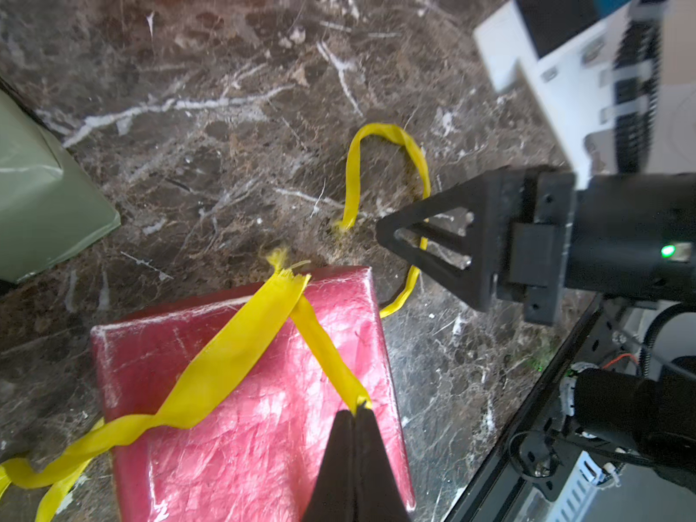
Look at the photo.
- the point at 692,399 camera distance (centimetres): 21
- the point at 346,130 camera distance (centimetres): 26
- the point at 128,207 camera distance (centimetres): 20
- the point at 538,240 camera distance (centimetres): 13
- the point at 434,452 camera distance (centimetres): 26
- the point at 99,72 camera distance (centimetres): 20
